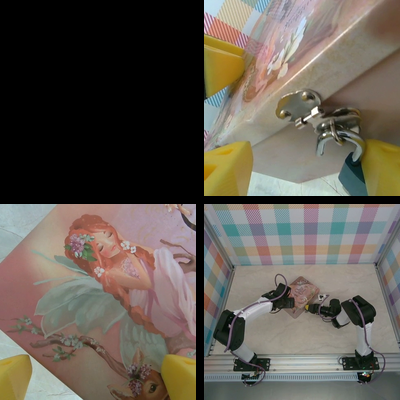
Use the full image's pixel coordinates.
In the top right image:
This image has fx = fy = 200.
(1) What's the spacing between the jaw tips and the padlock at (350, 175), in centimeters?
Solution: Estimated at 2.4 centimeters.
